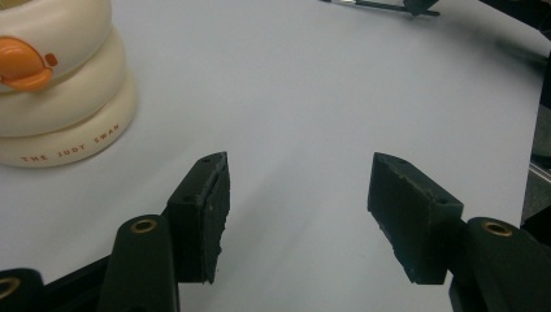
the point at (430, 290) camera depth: 0.190 metres
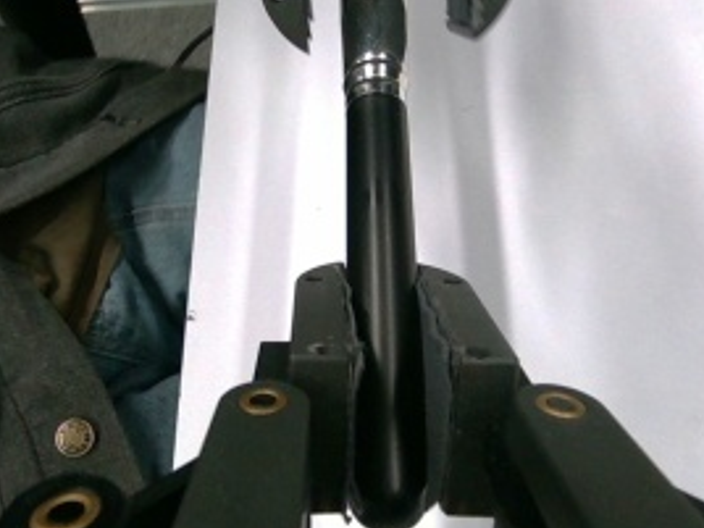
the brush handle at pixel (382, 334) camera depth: 0.094 metres
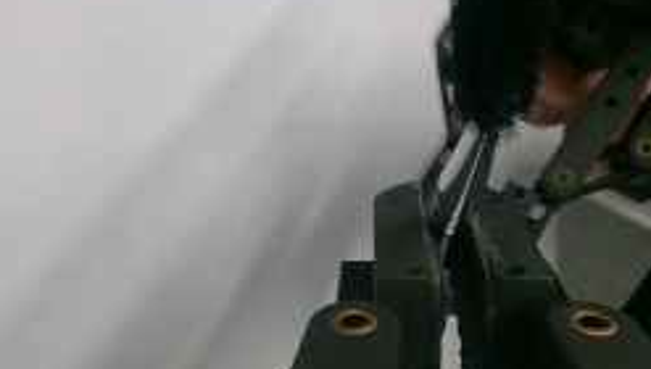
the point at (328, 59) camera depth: 0.344 metres
